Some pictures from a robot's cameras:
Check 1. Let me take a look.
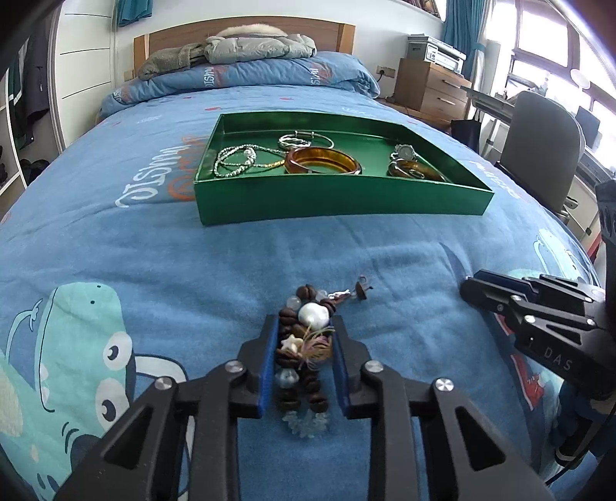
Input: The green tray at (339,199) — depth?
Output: 17cm or so.
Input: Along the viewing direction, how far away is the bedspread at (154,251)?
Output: 14cm or so.
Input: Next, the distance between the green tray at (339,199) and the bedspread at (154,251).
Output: Straight line: 14cm.
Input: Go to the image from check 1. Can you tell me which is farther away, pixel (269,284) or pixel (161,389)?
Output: That would be pixel (269,284).
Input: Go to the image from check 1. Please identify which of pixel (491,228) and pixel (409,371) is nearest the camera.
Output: Should be pixel (409,371).
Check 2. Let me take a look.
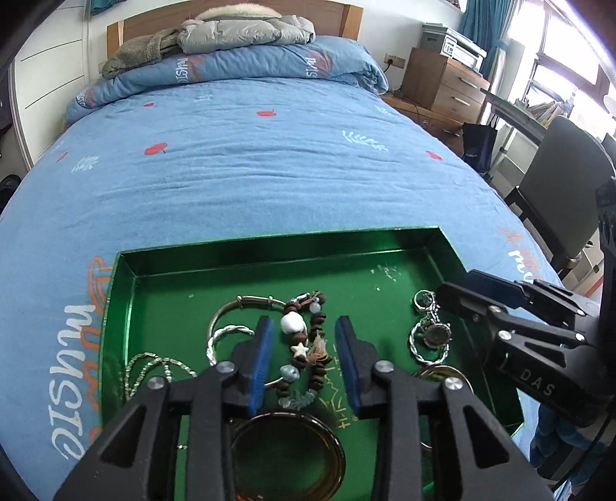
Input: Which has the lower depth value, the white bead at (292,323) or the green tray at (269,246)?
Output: The white bead is closer.
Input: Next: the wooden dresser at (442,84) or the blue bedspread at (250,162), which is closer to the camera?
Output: Going with the blue bedspread.
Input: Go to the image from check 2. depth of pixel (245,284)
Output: Roughly 18cm.
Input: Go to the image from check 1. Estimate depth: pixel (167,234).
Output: Roughly 15cm from the viewpoint.
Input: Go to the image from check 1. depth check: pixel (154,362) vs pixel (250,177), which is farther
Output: Pixel (250,177) is further away.
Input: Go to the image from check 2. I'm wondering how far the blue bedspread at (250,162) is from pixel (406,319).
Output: Approximately 28cm.
